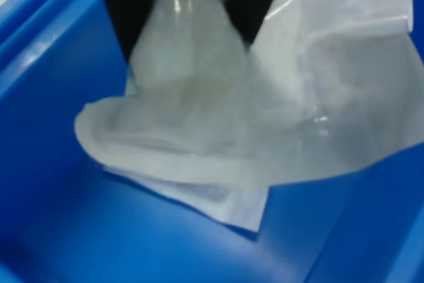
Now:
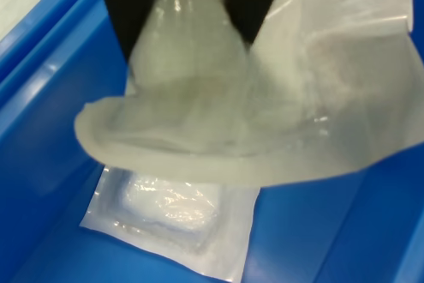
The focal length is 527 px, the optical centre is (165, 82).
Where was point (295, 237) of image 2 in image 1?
[313, 192]
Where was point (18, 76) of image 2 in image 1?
[55, 3]
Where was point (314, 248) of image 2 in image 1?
[332, 203]
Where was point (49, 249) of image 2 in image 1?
[71, 190]
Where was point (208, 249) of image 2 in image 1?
[227, 197]
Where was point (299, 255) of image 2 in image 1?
[316, 210]
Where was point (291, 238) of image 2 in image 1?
[309, 193]
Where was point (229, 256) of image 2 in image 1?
[248, 206]
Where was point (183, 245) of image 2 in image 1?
[203, 192]
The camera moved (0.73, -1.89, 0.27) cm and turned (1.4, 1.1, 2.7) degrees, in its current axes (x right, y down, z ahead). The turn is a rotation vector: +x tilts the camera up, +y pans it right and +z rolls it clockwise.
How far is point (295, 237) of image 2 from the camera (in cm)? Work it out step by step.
In image 1: (313, 192)
Lens distortion: small
With the camera's turn undone = (313, 192) rotated by (-1.4, -1.1, -2.7) degrees = (308, 198)
Disparity in y = 198 − 237 = -39 px
Pixels from centre = 198 − 82 = 116 px
Depth = (focal length × move down − pixels from centre × move ahead) / disparity = (527 × (-1.89) − 116 × 0.27) / (-39) = (-996.03 − 31.32) / (-39) = -1027.35 / (-39) = 26.3 cm
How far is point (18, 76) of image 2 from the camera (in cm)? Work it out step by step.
In image 1: (55, 3)
Lens distortion: small
With the camera's turn undone = (55, 3) rotated by (-1.4, -1.1, -2.7) degrees = (41, 21)
Disparity in y = 21 − 76 = -55 px
Pixels from centre = 21 − 82 = -61 px
Depth = (focal length × move down − pixels from centre × move ahead) / disparity = (527 × (-1.89) − (-61) × 0.27) / (-55) = (-996.03 − (-16.47)) / (-55) = -979.56 / (-55) = 17.8 cm
